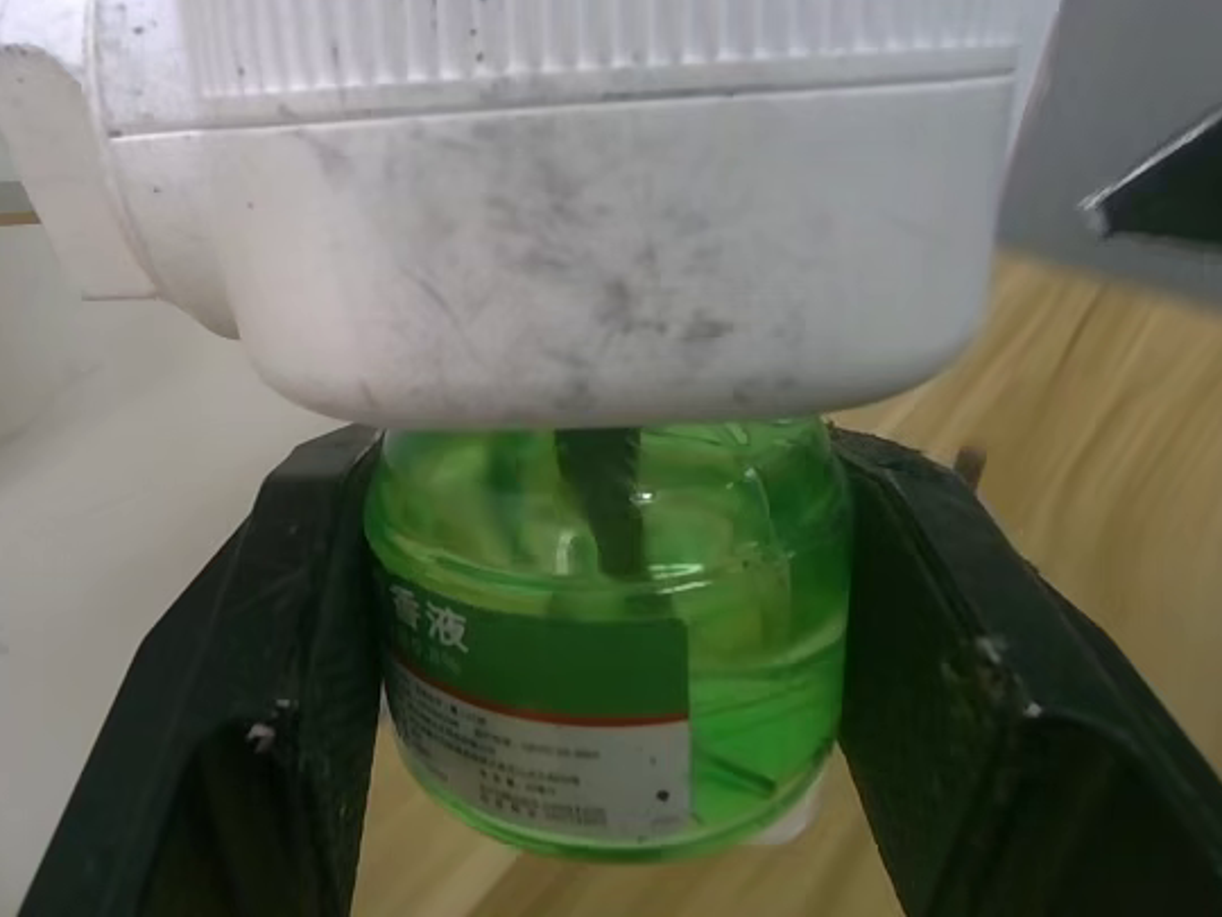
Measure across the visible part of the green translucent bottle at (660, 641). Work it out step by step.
Actual span ≈ 3.6 cm
Opposite edges: (387, 651), (842, 635)
Apparent span = sqrt((842 - 387)^2 + (651 - 635)^2) = 455 px
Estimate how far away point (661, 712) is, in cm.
6.5
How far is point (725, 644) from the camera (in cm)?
6.5
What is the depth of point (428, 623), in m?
0.068
